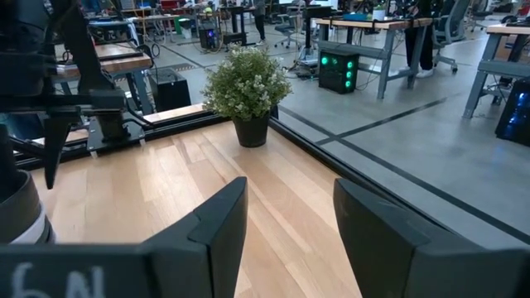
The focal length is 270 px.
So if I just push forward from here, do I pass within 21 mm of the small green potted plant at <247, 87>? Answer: no
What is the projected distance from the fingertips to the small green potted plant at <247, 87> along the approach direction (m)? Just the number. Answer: 0.436
